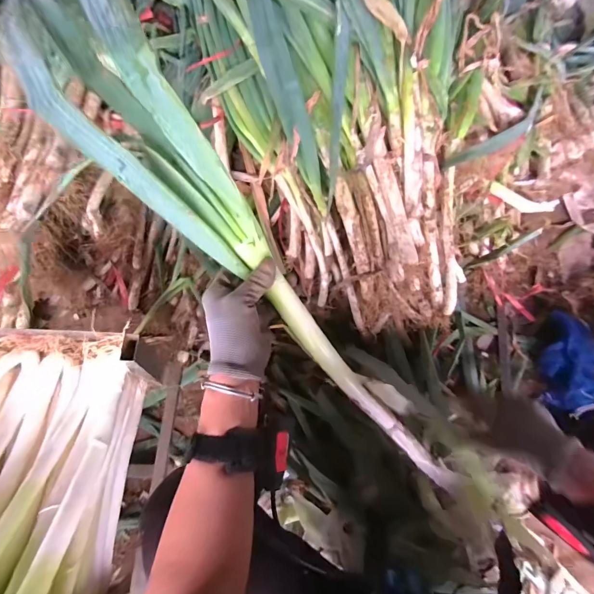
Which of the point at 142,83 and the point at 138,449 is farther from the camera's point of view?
the point at 138,449

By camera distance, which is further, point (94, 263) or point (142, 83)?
point (94, 263)

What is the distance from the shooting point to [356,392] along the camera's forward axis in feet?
1.36

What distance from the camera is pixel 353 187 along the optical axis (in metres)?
0.63

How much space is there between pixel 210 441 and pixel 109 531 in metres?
0.34

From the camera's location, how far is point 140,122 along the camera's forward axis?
31.6 cm

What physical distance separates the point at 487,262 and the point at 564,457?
0.60 metres

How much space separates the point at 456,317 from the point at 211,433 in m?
0.67

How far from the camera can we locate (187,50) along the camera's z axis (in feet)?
2.52

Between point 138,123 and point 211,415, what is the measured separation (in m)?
0.28

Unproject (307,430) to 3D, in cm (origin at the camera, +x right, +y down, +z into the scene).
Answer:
(2.0, 25.7, 62.8)

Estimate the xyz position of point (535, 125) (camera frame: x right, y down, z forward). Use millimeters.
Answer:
(545, -390, 769)

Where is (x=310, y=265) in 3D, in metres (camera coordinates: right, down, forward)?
(0.030, -0.066, 0.717)

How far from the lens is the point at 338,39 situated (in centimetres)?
55.7

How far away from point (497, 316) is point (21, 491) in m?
0.97

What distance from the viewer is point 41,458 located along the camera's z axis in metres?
0.43

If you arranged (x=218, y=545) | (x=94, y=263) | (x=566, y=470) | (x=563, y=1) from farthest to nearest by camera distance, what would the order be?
(x=563, y=1) > (x=94, y=263) > (x=566, y=470) > (x=218, y=545)

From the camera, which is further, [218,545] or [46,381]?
[46,381]

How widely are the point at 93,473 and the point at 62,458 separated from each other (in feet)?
0.19

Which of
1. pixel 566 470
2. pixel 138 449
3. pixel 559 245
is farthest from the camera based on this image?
pixel 559 245

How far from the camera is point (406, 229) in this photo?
0.60 meters

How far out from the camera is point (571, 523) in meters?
0.32

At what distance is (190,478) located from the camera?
0.924 ft
